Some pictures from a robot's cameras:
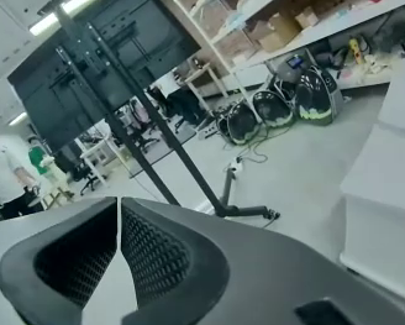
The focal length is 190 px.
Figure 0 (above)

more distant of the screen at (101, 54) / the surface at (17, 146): the surface at (17, 146)
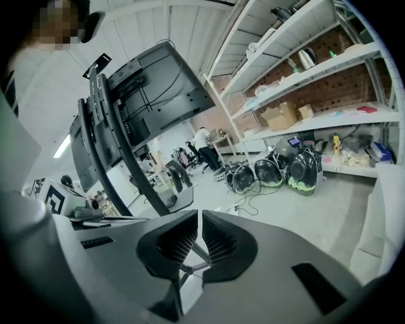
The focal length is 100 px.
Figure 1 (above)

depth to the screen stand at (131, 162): 35 cm
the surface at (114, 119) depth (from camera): 32 cm
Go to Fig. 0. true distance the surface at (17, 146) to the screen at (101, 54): 402 cm
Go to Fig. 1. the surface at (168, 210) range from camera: 41 cm
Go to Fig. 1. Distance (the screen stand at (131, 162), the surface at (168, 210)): 27 cm
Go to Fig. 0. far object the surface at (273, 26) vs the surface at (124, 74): the surface at (273, 26)
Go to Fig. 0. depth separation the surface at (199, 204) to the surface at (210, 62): 166 cm
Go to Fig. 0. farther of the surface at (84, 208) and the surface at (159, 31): the surface at (159, 31)
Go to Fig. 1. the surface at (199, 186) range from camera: 220 cm
